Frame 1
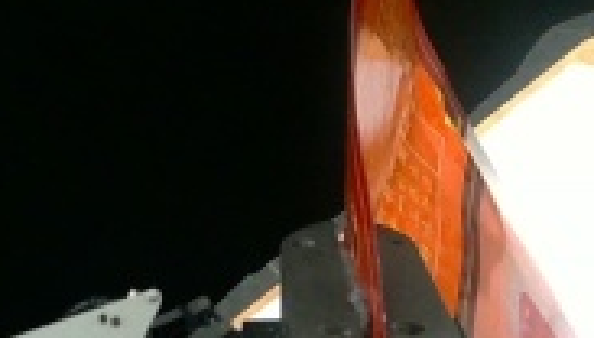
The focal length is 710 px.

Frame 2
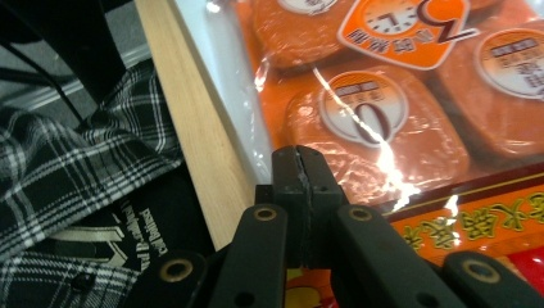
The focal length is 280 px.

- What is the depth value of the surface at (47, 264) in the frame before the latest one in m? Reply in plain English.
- 1.26 m or so.
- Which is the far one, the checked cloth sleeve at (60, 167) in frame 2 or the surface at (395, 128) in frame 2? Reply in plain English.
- It would be the checked cloth sleeve at (60, 167) in frame 2.
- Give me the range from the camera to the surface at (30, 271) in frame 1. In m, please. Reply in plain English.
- 1.25 m from the camera.
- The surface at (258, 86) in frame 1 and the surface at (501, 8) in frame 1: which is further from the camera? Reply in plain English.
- The surface at (501, 8) in frame 1, I'd say.
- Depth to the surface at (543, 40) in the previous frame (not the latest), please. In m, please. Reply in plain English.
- The camera is 1.67 m from the surface at (543, 40) in the previous frame (not the latest).
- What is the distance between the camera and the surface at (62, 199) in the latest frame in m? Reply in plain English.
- 0.17 m, roughly.
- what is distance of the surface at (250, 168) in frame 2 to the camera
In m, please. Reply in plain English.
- Approximately 0.16 m.
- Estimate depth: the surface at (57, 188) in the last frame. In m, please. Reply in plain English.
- That's 0.17 m.
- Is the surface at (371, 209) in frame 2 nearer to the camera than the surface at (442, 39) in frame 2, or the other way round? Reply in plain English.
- The nearer one is the surface at (371, 209) in frame 2.
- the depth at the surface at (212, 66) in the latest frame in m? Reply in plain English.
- About 0.18 m.
